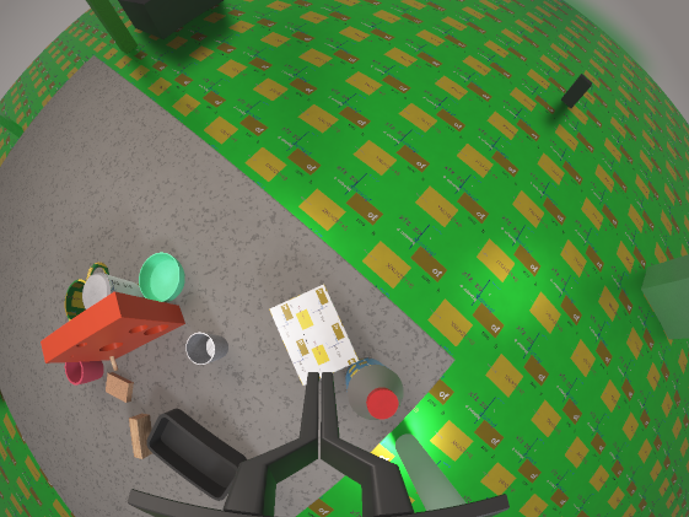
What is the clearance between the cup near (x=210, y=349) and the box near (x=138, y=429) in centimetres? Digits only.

17.1

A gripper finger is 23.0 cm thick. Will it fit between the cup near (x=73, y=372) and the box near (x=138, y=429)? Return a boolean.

False

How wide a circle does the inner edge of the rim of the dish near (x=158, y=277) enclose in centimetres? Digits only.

8.2

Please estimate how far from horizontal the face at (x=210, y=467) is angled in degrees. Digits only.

0

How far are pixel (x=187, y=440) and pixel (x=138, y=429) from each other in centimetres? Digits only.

8.8

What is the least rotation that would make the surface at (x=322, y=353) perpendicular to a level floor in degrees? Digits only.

90

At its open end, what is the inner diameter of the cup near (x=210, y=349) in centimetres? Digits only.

4.4

